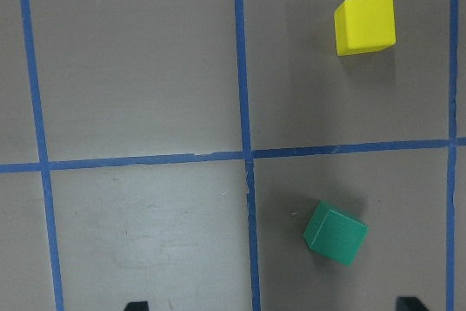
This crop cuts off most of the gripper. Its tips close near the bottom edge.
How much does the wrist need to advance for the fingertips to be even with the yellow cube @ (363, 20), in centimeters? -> 27.2 centimeters
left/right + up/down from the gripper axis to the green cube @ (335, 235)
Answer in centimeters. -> Right by 9.3 centimeters, down by 5.0 centimeters
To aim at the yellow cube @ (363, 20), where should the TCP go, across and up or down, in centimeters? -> Right by 11.7 centimeters, up by 17.6 centimeters
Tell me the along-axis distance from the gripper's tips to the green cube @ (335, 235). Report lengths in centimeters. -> 27.3 centimeters
